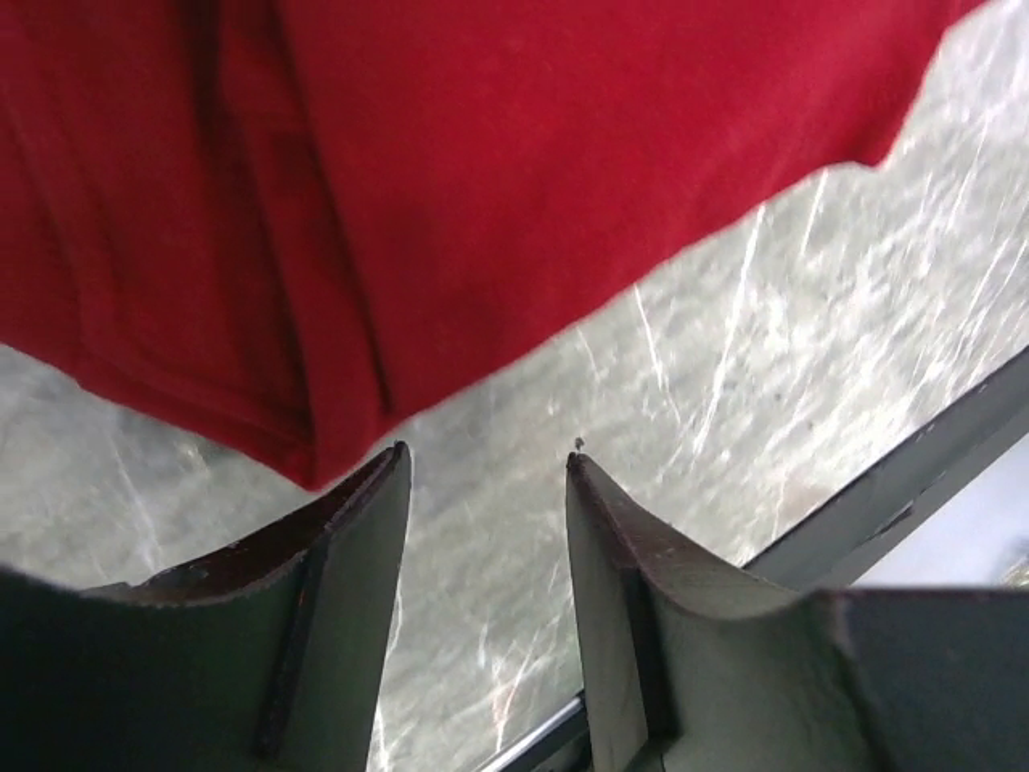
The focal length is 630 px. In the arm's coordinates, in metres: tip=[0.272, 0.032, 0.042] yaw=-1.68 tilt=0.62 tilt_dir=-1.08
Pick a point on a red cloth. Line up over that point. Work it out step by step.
Red cloth: at (295, 217)
Going straight down, the gripper lands at: (427, 395)
Error right in the picture ≈ -0.030 m
Error up in the picture ≈ 0.057 m
Picture right, in the arm's axes = (cos(yaw), sin(yaw)) = (cos(-1.68), sin(-1.68)) = (-0.109, -0.994)
Picture up, in the arm's axes = (-sin(yaw), cos(yaw)) = (0.994, -0.109)
Move = error right × picture right + error up × picture up = -0.030 × (-0.109, -0.994) + 0.057 × (0.994, -0.109) = (0.060, 0.024) m
Target = tip + move = (0.272, 0.032) + (0.060, 0.024) = (0.332, 0.056) m
Distance to move = √(0.060² + 0.024²) = 0.065 m
Already lined up (within 0.02 m)? 0.065 ≥ 0.02, so no
